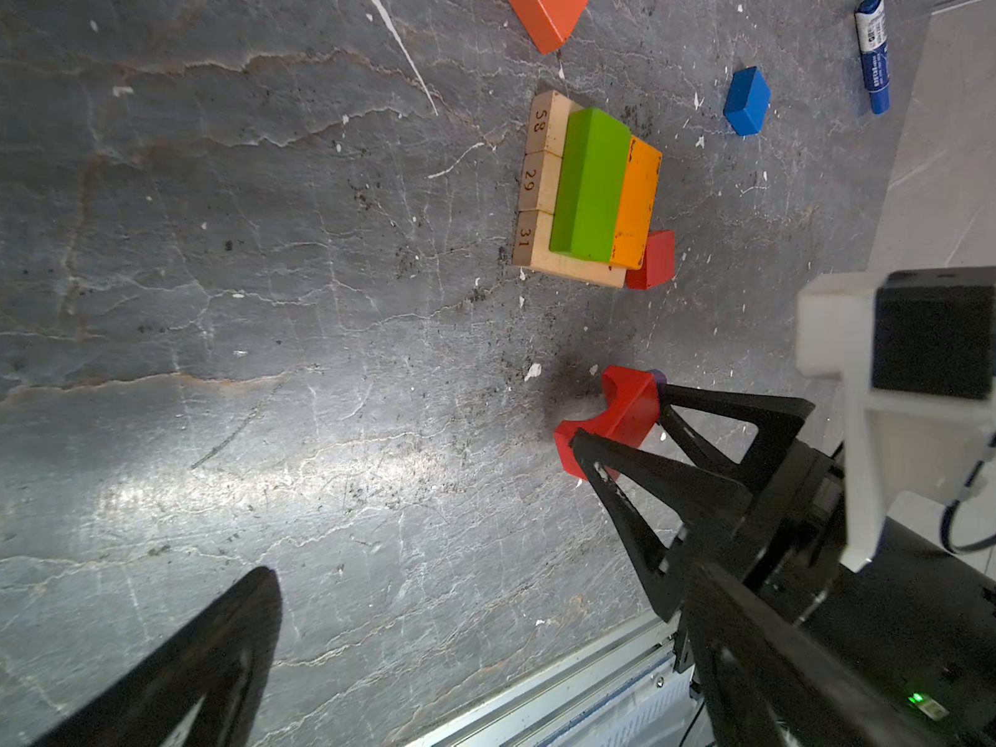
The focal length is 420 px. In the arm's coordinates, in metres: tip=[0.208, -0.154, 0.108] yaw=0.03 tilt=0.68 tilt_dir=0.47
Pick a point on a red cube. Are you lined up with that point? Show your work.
Red cube: at (657, 271)
Where the gripper would land if it went straight down: (336, 444)
Gap right in the picture ≈ 0.196 m
Gap up in the picture ≈ 0.065 m
Picture right, in the arm's axes = (cos(yaw), sin(yaw)) = (cos(0.03), sin(0.03)) = (1.000, 0.030)
Picture up, in the arm's axes = (-sin(yaw), cos(yaw)) = (-0.030, 1.000)
Move = gap right * picture right + gap up * picture up = 0.196 * (1.000, 0.030) + 0.065 * (-0.030, 1.000) = (0.194, 0.071) m
Target = tip + move = (0.208, -0.154) + (0.194, 0.071) = (0.402, -0.083) m
Length of the move = sqrt(0.194^2 + 0.071^2) = 0.207 m
Lined up (within 0.02 m)? 0.207 >= 0.02, so no
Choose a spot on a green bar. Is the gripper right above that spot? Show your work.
Green bar: at (591, 167)
Where the gripper would land if it went straight down: (336, 444)
Gap right in the picture ≈ 0.111 m
Gap up in the picture ≈ 0.110 m
Picture right, in the arm's axes = (cos(yaw), sin(yaw)) = (cos(0.03), sin(0.03)) = (1.000, 0.030)
Picture up, in the arm's axes = (-sin(yaw), cos(yaw)) = (-0.030, 1.000)
Move = gap right * picture right + gap up * picture up = 0.111 * (1.000, 0.030) + 0.110 * (-0.030, 1.000) = (0.108, 0.113) m
Target = tip + move = (0.208, -0.154) + (0.108, 0.113) = (0.316, -0.041) m
Length of the move = sqrt(0.108^2 + 0.113^2) = 0.156 m
Lined up (within 0.02 m)? 0.156 >= 0.02, so no
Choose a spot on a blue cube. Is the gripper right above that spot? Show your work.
Blue cube: at (749, 97)
Where the gripper would land if it went straight down: (336, 444)
Gap right in the picture ≈ 0.287 m
Gap up in the picture ≈ 0.175 m
Picture right, in the arm's axes = (cos(yaw), sin(yaw)) = (cos(0.03), sin(0.03)) = (1.000, 0.030)
Picture up, in the arm's axes = (-sin(yaw), cos(yaw)) = (-0.030, 1.000)
Move = gap right * picture right + gap up * picture up = 0.287 * (1.000, 0.030) + 0.175 * (-0.030, 1.000) = (0.282, 0.184) m
Target = tip + move = (0.208, -0.154) + (0.282, 0.184) = (0.490, 0.030) m
Length of the move = sqrt(0.282^2 + 0.184^2) = 0.337 m
Lined up (within 0.02 m)? 0.337 >= 0.02, so no
